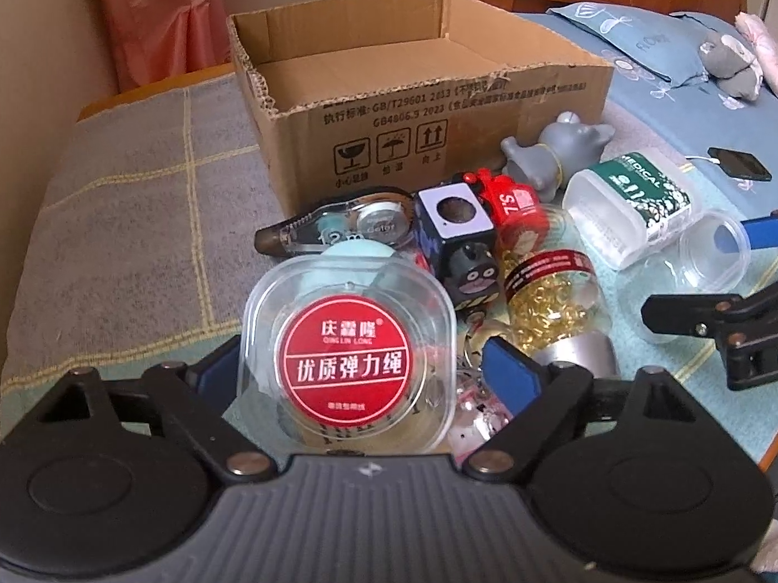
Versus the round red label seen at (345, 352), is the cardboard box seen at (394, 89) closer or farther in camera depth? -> farther
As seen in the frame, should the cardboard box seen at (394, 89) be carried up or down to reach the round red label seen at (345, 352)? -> down
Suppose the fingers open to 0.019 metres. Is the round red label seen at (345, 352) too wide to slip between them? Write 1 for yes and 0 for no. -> 1
